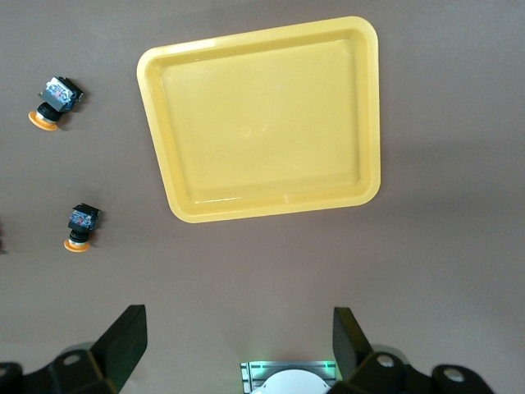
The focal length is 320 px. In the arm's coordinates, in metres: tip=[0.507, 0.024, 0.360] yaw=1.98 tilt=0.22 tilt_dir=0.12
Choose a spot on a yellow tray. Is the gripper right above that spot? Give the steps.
Yellow tray: at (262, 123)
Where the gripper would land: (269, 163)
Error right in the image ≈ -0.009 m
Error up in the image ≈ 0.063 m
Image right, in the arm's axes = (cos(yaw), sin(yaw)) = (cos(1.98), sin(1.98)) = (-0.398, 0.917)
Image up, in the arm's axes = (-sin(yaw), cos(yaw)) = (-0.917, -0.398)
Move = error right · image right + error up · image up = -0.009 · (-0.398, 0.917) + 0.063 · (-0.917, -0.398) = (-0.054, -0.033) m
Target = tip + move = (0.507, 0.024) + (-0.054, -0.033) = (0.453, -0.009) m
Length of the move = √((-0.054)² + (-0.033)²) = 0.063 m
Lined up (within 0.02 m)? 0.063 ≥ 0.02, so no
